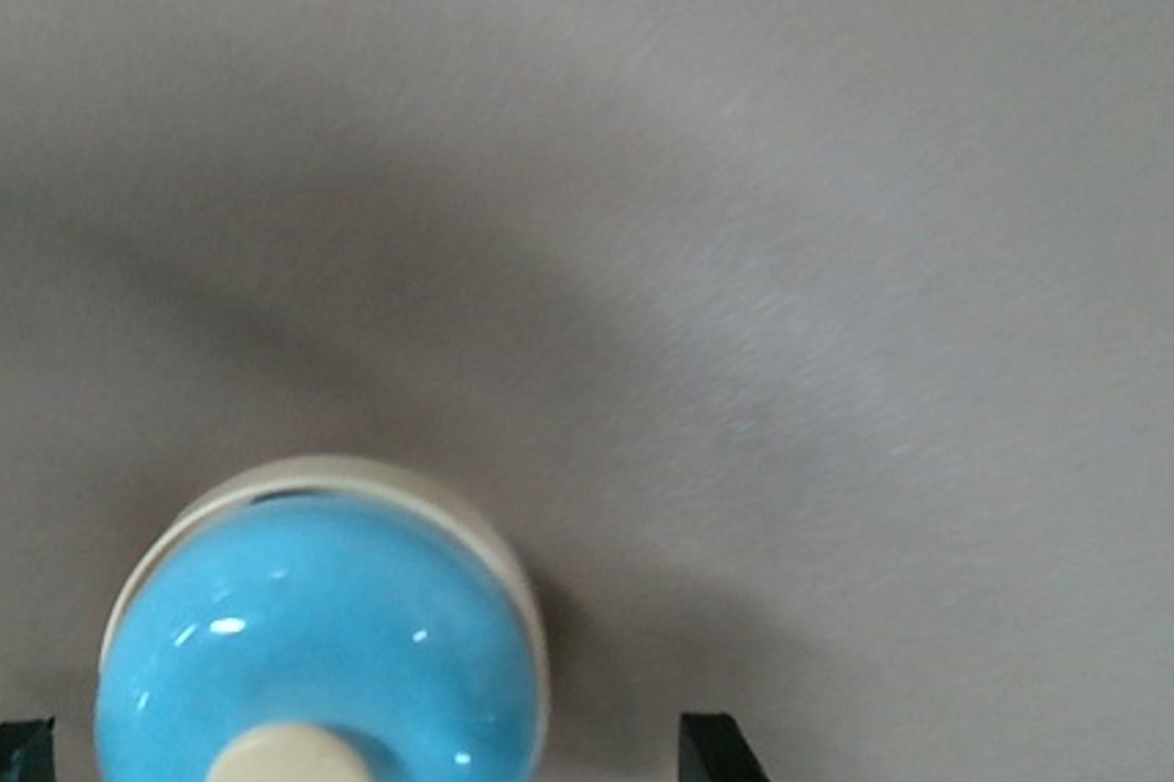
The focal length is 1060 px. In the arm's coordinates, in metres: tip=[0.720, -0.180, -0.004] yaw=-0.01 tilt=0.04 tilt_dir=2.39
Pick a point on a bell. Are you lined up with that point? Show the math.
Bell: pixel (321, 704)
Where the gripper would land: (366, 736)
Gap right in the picture ≈ -0.001 m
Gap up in the picture ≈ 0.021 m
Picture right, in the arm's axes = (cos(yaw), sin(yaw)) = (cos(-0.01), sin(-0.01)) = (1.000, -0.010)
Picture up, in the arm's axes = (-sin(yaw), cos(yaw)) = (0.010, 1.000)
Move = gap right × picture right + gap up × picture up = -0.001 × (1.000, -0.010) + 0.021 × (0.010, 1.000) = (-0.001, 0.021) m
New position = tip + move = (0.720, -0.180) + (-0.001, 0.021) = (0.719, -0.159) m
Length of the move = √((-0.001)² + 0.021²) = 0.021 m
Lined up (within 0.02 m)? 0.021 ≥ 0.02, so no
